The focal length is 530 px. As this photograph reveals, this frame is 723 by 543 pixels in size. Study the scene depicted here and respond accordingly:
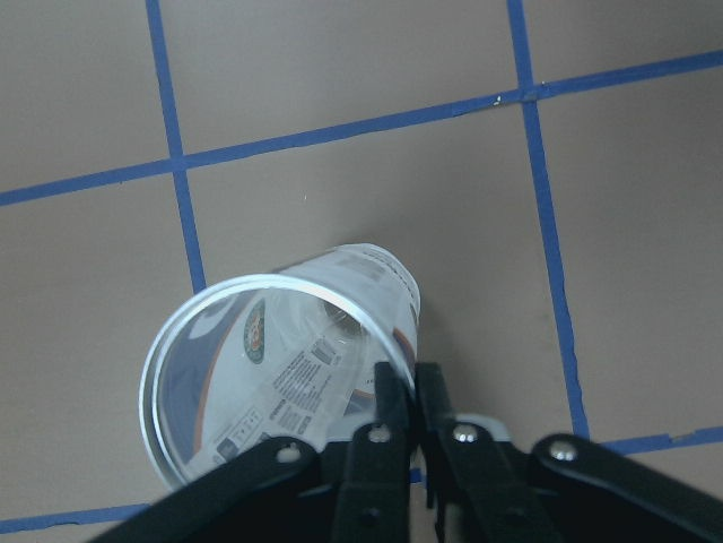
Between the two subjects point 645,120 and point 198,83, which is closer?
point 645,120

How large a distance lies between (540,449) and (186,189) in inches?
12.68

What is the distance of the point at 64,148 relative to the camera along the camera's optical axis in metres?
0.38

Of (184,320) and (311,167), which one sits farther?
(311,167)

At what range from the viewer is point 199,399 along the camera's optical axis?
190 millimetres

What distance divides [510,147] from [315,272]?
197 mm

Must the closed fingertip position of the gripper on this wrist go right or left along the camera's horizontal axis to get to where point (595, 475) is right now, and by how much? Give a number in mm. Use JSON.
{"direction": "right", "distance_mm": 31}

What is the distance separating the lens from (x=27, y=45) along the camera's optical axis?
379 millimetres

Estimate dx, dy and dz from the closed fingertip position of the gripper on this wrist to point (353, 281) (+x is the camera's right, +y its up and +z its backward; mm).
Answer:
(-18, 34, -43)

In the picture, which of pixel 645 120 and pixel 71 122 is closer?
pixel 645 120

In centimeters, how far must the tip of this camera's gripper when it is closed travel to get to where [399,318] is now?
4.5

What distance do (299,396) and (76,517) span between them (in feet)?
0.90

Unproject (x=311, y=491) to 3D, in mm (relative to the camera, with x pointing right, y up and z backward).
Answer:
(-10, -36, -87)

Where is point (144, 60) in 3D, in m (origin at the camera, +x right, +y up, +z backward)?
(-0.160, 0.147, -0.371)

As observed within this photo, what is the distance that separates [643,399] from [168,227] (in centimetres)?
33.9

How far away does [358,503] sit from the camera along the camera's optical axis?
8.5cm

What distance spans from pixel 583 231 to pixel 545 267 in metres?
0.03

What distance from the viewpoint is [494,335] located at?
0.35 meters

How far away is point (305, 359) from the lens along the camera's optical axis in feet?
0.81

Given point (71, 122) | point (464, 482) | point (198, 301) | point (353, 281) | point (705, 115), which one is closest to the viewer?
point (464, 482)

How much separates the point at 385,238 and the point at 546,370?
0.14 m

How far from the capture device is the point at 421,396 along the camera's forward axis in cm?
14.1

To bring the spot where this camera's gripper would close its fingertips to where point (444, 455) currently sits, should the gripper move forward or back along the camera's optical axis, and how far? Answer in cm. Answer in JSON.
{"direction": "back", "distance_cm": 4.8}

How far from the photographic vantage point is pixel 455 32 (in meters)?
0.35

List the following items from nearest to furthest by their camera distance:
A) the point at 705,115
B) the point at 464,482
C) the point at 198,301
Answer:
the point at 464,482
the point at 198,301
the point at 705,115

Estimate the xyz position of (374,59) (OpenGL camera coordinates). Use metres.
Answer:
(0.002, 0.141, -0.355)

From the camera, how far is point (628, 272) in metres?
0.34
